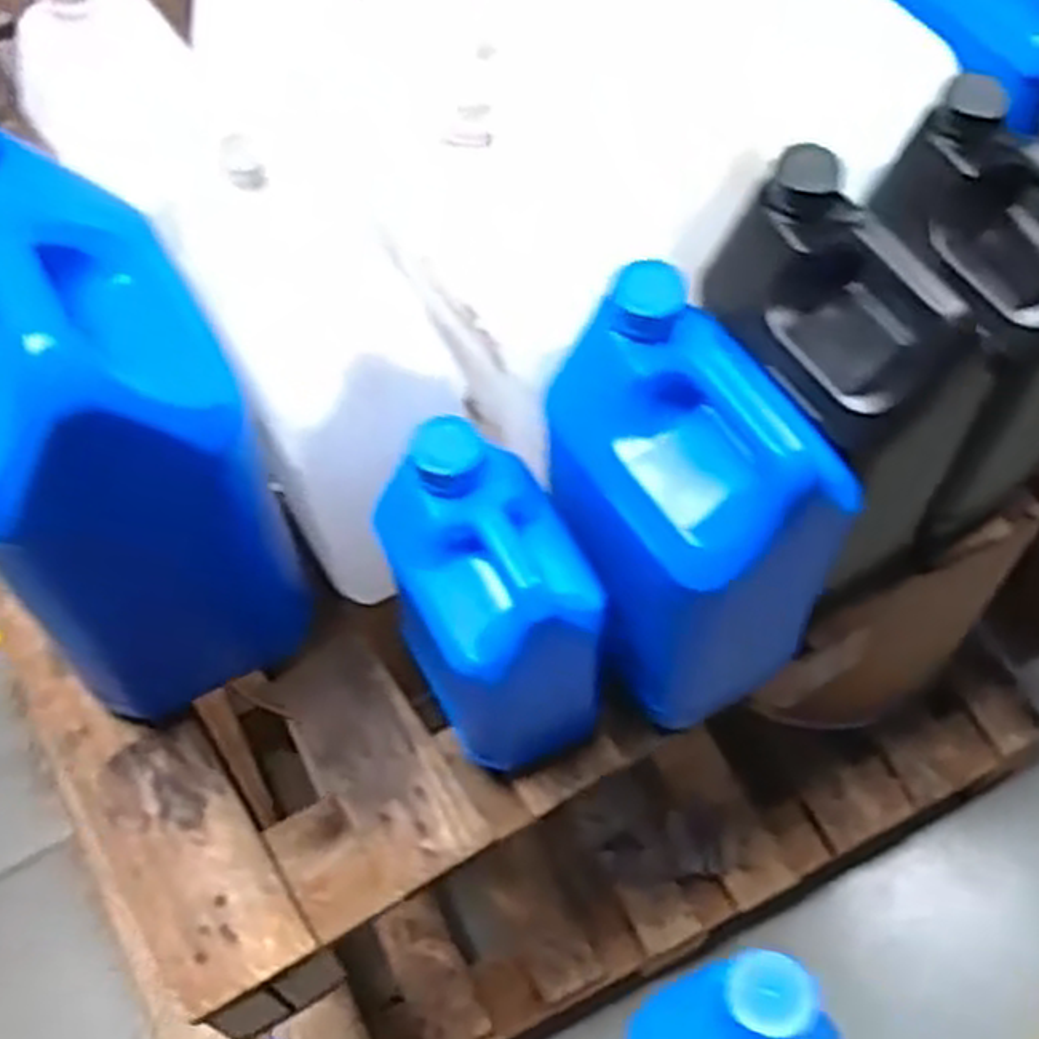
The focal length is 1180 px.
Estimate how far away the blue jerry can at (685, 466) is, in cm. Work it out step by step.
Endpoints: (554, 374), (798, 647)
Actual size ≈ 23.4 cm
Size in pixels = √((798 - 554)² + (647 - 374)²) = 366 px
Depth = focal length × actual size / size in pixels = 1180 × 23.4 / 366 = 75.4 cm
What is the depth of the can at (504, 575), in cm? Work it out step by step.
Endpoints: (416, 431), (582, 743)
Actual size ≈ 22.9 cm
Size in pixels = √((582 - 416)² + (743 - 431)²) = 353 px
Depth = focal length × actual size / size in pixels = 1180 × 22.9 / 353 = 76.5 cm
